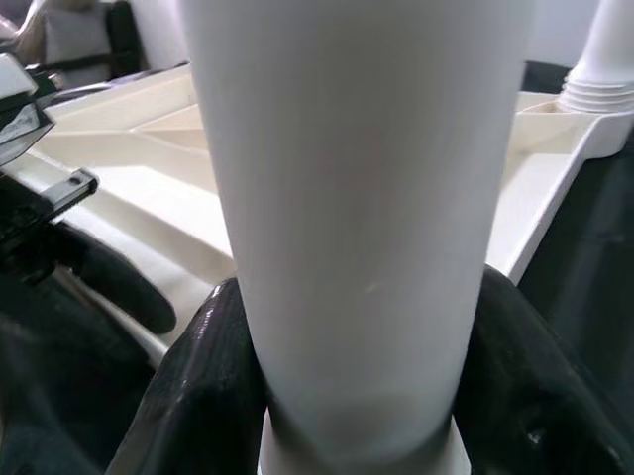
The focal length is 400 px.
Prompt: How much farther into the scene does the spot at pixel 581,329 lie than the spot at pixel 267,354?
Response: About 121 mm.

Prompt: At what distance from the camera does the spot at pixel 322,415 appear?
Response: Roughly 59 mm.

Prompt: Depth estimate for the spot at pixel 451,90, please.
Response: The spot at pixel 451,90 sits about 49 mm away.

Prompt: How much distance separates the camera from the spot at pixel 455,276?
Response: 53 mm, roughly.

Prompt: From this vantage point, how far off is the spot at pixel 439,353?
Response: 56 mm from the camera.

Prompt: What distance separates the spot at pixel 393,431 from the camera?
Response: It's 59 mm away.

